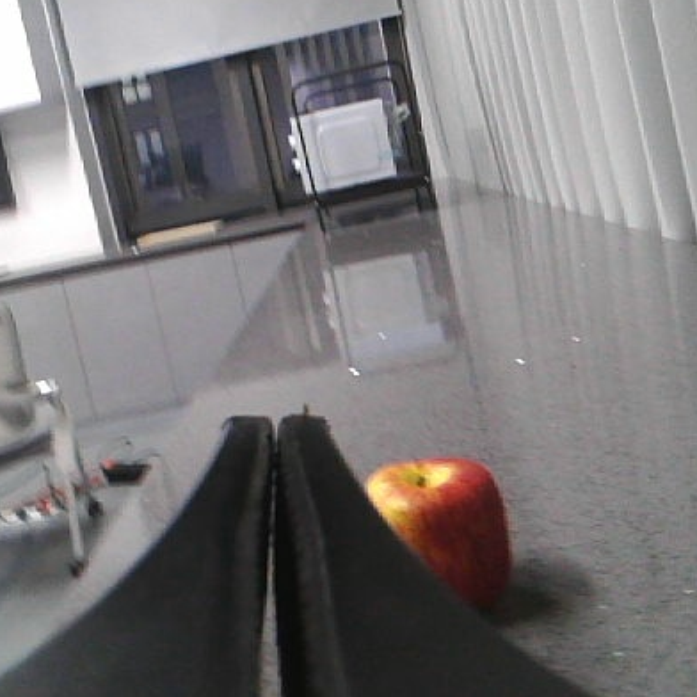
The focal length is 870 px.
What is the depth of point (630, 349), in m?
0.780
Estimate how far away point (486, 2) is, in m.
2.262
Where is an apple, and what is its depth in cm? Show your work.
Position in the image: (441, 502)
Opposite edges: (403, 463), (510, 569)
Size in pixels = √((510 - 403)² + (569 - 463)²) = 151 px
Real size ≈ 6.8 cm
Depth = focal length × real size / size in pixels = 870 × 6.8 / 151 = 39.2 cm
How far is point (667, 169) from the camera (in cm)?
127.1
